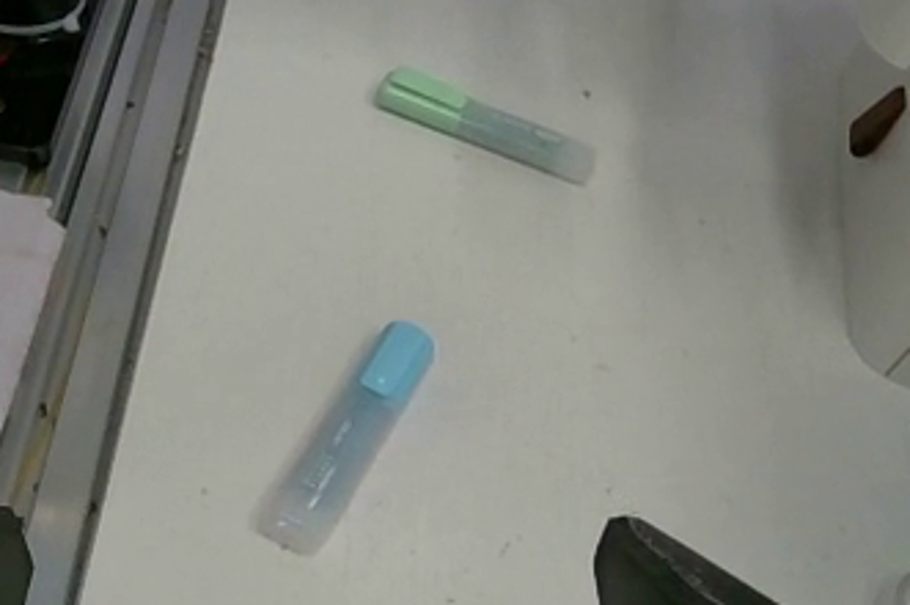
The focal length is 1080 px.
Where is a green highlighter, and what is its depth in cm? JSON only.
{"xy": [485, 127], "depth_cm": 55.6}
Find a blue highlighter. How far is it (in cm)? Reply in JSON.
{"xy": [350, 435], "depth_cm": 42.8}
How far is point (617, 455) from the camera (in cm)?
45.9
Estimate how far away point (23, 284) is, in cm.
45.7
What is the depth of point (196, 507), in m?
0.410
